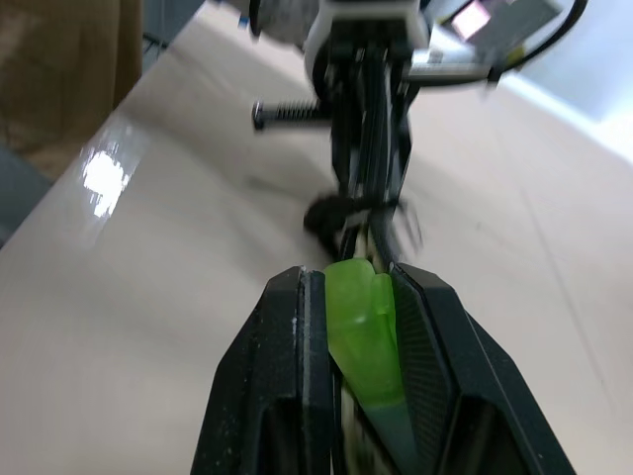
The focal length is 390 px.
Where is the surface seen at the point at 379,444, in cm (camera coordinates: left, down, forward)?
(-1.6, 4.7, 8.6)

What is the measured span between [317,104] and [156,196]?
10.5 centimetres

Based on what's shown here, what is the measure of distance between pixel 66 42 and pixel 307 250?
509mm

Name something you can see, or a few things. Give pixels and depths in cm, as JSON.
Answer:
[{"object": "lime-green highlighter", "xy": [362, 341], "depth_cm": 8.5}]

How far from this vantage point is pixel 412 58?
0.185 meters

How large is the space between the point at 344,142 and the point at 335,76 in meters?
0.033

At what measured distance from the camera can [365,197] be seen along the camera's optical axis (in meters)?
0.153

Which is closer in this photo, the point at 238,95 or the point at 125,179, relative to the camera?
the point at 125,179

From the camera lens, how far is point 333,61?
18.1 centimetres

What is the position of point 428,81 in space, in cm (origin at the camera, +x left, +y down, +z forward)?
(-5.9, -7.6, 18.9)

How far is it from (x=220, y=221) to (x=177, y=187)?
33 millimetres

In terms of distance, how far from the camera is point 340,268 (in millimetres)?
96

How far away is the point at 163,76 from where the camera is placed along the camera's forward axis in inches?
11.55

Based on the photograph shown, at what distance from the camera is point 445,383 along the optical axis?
6.1 centimetres

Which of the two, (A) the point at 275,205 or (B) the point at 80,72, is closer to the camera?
(A) the point at 275,205

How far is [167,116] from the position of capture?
267mm

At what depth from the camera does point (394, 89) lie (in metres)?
0.185

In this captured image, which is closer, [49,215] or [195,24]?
[49,215]
